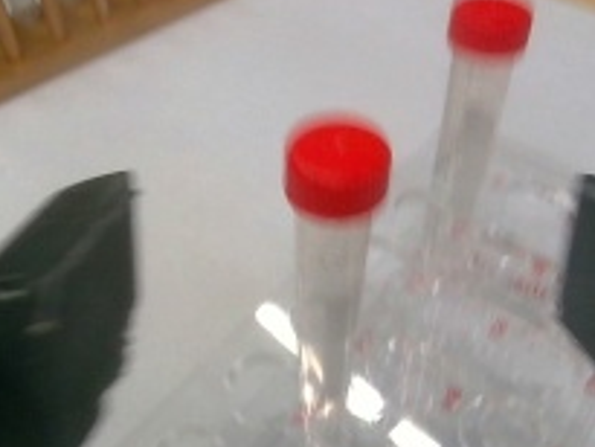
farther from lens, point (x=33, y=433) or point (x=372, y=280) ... point (x=372, y=280)
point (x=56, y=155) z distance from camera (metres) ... 0.319
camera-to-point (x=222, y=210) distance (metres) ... 0.289
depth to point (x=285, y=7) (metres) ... 0.419
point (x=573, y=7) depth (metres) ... 0.408
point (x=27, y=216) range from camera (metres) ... 0.290
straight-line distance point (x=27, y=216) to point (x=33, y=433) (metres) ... 0.243
